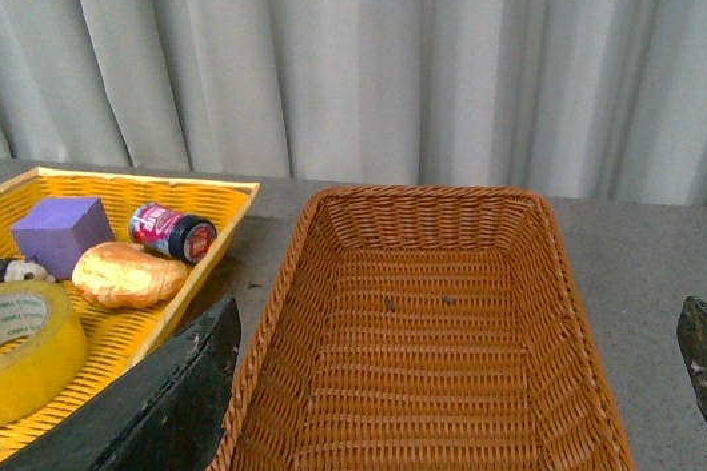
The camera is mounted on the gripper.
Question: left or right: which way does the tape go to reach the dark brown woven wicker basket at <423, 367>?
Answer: right

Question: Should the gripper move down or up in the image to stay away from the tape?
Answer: up

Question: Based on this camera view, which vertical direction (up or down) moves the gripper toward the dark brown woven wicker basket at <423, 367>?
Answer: down

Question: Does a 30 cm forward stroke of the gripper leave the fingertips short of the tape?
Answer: nope

